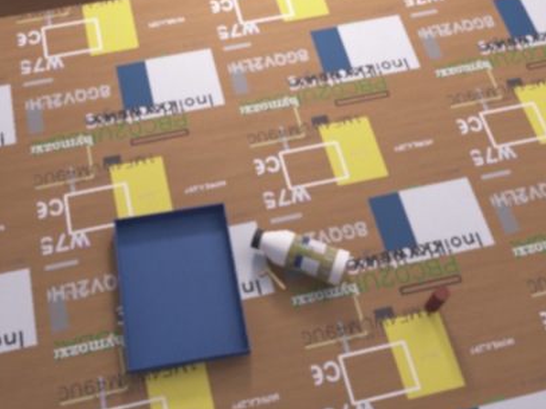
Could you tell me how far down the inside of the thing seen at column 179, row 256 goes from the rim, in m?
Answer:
0.024 metres
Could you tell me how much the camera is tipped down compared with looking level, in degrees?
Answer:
62°
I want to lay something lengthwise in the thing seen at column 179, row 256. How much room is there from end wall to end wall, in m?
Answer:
0.230 metres
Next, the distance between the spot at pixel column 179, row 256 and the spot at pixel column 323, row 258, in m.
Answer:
0.218 metres
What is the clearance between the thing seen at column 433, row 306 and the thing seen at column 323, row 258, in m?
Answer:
0.128 metres
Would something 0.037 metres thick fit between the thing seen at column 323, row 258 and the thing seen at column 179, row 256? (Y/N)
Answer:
N
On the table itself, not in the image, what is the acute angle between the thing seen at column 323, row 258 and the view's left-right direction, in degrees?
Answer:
20°
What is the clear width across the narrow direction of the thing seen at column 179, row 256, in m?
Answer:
0.165 metres
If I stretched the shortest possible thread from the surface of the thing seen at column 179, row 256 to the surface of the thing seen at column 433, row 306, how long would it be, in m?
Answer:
0.262 metres
